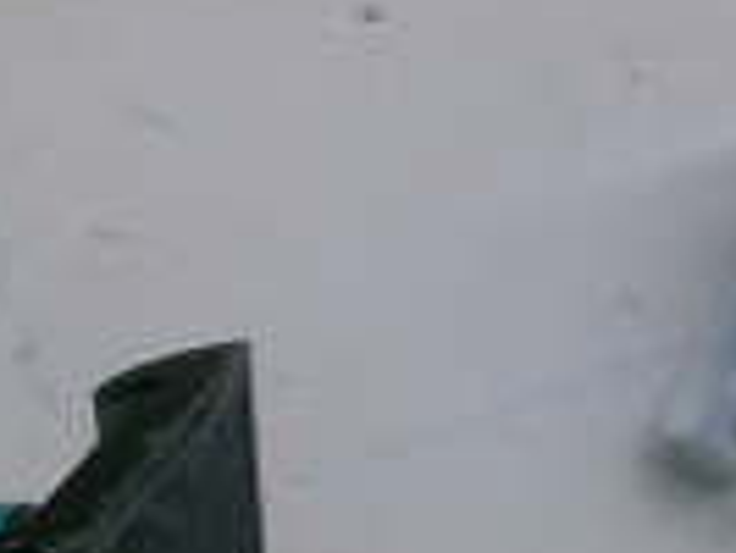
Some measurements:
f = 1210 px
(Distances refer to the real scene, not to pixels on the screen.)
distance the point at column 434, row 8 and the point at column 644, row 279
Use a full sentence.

A string stretched from the point at column 434, row 8 to the point at column 644, row 279 would measure 9.7 centimetres.

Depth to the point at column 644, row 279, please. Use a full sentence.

The z-distance from the camera to the point at column 644, row 279 is 20.1 centimetres.

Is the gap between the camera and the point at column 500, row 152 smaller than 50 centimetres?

yes

